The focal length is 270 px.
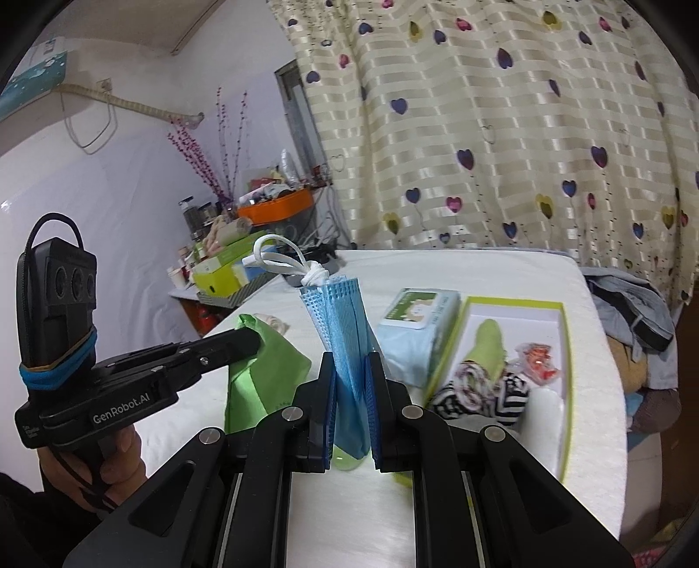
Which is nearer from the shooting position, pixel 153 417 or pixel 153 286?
pixel 153 417

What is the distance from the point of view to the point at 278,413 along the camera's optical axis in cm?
7.8

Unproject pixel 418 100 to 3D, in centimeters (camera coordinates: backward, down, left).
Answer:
(-59.8, -54.2, -19.9)

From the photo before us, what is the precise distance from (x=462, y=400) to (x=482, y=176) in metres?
0.64

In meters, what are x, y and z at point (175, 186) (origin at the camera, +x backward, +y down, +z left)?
(-1.064, -0.527, 0.855)

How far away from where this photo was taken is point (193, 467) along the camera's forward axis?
53mm

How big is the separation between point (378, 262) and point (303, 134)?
69.0 centimetres

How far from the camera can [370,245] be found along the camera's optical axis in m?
0.83

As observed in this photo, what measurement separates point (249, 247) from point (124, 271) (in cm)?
72.3

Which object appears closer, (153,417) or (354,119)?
(153,417)

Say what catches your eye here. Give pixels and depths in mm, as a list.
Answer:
- striped fabric [480,388]: 208 mm
- box [563,349]: 248 mm

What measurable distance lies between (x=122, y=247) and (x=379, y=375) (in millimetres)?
1339

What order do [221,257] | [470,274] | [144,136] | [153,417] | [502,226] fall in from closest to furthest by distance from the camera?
[153,417] → [470,274] → [502,226] → [221,257] → [144,136]

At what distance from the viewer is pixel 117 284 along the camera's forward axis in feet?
2.94

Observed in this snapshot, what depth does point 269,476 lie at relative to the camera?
0.05 m

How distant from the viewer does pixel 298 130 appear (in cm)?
92.9

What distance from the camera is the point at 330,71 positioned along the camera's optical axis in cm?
60.2

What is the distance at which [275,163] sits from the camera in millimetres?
1001
